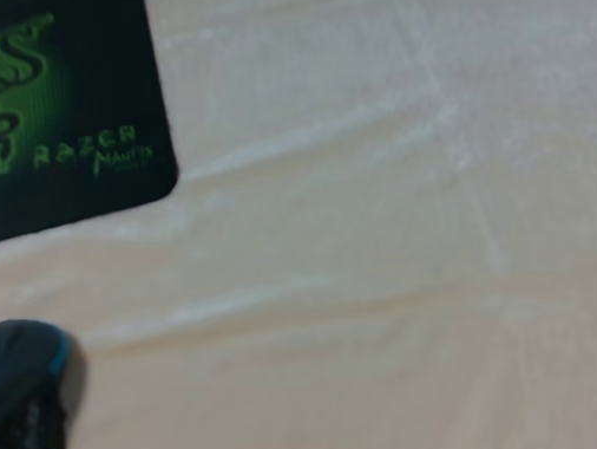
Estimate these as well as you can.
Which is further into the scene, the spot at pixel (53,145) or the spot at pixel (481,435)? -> spot at pixel (53,145)
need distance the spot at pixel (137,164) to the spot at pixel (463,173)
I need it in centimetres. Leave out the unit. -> 21.9
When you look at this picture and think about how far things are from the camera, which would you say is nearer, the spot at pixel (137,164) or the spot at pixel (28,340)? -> spot at pixel (28,340)
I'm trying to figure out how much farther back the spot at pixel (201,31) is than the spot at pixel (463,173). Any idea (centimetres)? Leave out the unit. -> 9.1
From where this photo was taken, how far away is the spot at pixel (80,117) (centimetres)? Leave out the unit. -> 52.1
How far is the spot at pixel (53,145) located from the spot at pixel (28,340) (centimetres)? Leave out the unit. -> 15.7
